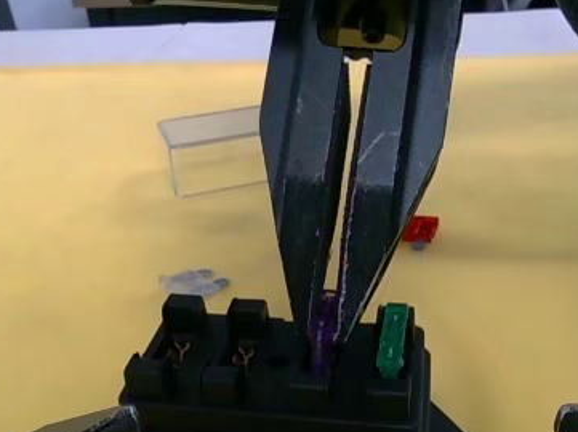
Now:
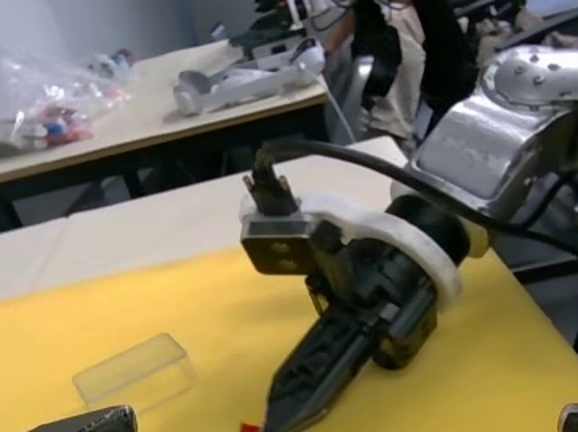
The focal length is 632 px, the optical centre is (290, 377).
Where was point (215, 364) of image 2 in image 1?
hidden
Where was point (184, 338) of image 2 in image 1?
hidden
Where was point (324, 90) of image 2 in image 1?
out of view
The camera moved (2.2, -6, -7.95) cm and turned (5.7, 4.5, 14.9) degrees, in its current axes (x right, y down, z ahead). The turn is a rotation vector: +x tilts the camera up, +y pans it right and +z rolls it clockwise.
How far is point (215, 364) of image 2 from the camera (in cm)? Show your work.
Same point in image 1: hidden, so can't triangulate
Depth ~ 37.5 cm
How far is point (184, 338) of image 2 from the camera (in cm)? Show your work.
Same point in image 1: hidden, so can't triangulate
Depth ~ 40.9 cm
